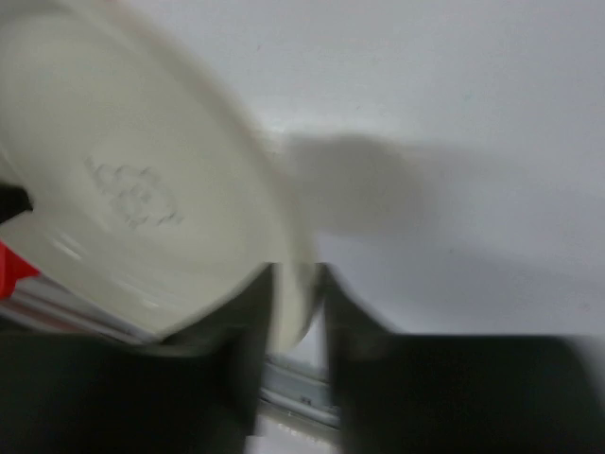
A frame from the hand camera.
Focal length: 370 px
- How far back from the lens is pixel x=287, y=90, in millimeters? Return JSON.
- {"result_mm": 331}
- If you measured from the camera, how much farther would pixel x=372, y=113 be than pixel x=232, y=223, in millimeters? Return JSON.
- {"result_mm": 144}
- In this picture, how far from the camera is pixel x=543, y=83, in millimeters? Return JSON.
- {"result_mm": 267}
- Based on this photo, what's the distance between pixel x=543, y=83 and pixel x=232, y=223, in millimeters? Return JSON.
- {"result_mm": 250}
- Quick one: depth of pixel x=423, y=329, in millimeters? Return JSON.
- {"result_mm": 310}
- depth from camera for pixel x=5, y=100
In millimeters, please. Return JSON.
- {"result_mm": 165}
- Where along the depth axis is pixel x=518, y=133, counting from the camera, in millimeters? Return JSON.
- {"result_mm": 275}
